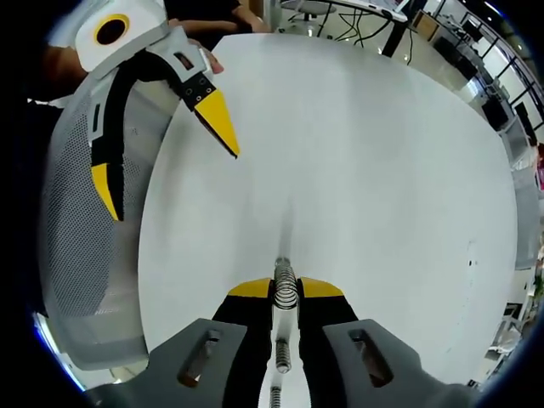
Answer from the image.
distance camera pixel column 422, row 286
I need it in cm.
Around 18.3 cm

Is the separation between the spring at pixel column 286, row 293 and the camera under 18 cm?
Yes

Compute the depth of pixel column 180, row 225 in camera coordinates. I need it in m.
Around 0.202 m

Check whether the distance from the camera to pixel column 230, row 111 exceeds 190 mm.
Yes

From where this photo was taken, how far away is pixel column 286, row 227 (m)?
Around 0.202 m

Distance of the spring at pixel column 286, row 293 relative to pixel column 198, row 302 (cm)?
Around 14.8 cm

